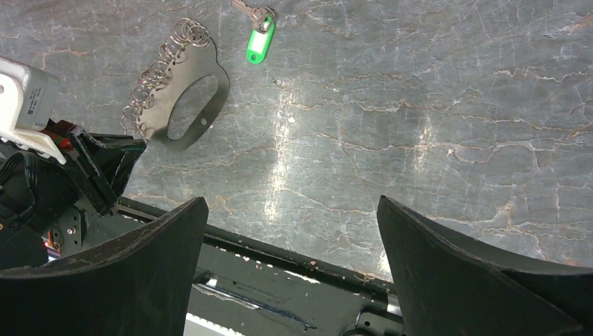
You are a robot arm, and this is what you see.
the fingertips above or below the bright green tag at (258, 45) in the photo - below
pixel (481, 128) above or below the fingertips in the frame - above
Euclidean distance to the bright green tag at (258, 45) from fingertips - 9 in
